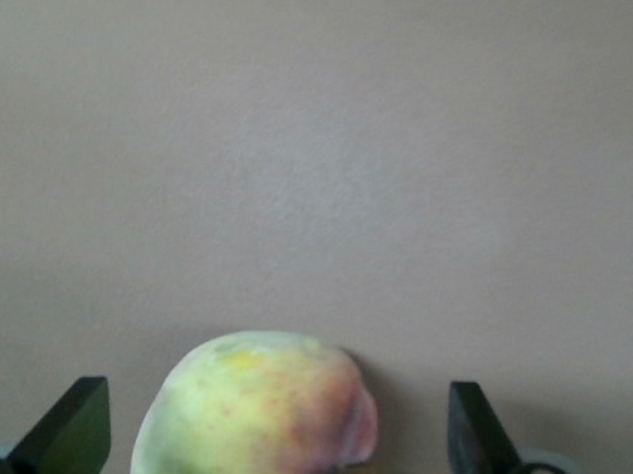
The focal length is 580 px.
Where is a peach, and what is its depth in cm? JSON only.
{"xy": [260, 412], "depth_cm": 15.3}
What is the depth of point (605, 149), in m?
0.215
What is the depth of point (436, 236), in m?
0.221
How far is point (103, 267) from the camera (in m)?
0.243
